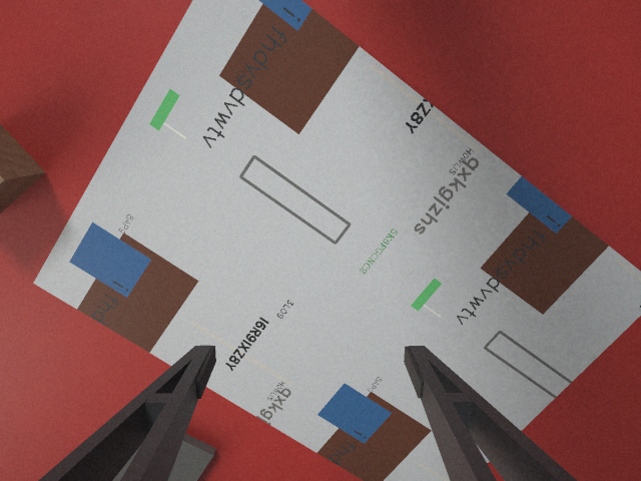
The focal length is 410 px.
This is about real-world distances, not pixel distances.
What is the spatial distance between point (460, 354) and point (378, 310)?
58 millimetres

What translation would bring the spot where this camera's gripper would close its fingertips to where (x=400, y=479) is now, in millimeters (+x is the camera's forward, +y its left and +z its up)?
(154, -56, -126)

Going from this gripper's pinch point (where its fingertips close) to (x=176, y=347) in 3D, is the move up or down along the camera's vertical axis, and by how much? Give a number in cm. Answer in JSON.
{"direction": "down", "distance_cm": 3.1}

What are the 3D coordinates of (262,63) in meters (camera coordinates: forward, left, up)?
(0.206, 0.029, 0.088)

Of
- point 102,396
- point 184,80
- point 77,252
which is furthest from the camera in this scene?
point 102,396

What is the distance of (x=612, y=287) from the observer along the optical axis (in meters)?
0.237

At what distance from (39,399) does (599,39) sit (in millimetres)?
375

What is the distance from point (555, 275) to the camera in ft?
0.772

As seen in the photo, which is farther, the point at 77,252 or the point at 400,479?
the point at 400,479

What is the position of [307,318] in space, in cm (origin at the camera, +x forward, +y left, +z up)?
(24.4, 0.7, -4.6)

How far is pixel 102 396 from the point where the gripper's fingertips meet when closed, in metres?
0.203

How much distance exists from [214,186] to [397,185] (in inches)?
3.86

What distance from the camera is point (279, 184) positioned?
0.731 feet

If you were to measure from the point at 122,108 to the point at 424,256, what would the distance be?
178 millimetres

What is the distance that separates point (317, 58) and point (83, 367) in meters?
0.227

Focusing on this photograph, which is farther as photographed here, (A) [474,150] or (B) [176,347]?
(B) [176,347]

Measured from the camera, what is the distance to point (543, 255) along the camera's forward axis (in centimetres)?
23.2

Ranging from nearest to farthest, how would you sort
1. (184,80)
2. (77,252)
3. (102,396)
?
(184,80), (77,252), (102,396)

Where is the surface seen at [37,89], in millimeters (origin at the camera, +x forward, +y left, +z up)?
(211, 144, 77)

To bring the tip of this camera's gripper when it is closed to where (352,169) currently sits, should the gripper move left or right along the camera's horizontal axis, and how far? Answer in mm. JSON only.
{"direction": "right", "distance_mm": 20}

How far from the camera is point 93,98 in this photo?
212mm

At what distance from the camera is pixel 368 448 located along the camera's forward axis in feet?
0.884

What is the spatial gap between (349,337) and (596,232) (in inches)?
5.89

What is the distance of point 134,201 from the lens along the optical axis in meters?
0.226

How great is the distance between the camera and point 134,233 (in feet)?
0.758

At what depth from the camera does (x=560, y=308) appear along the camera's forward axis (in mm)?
241
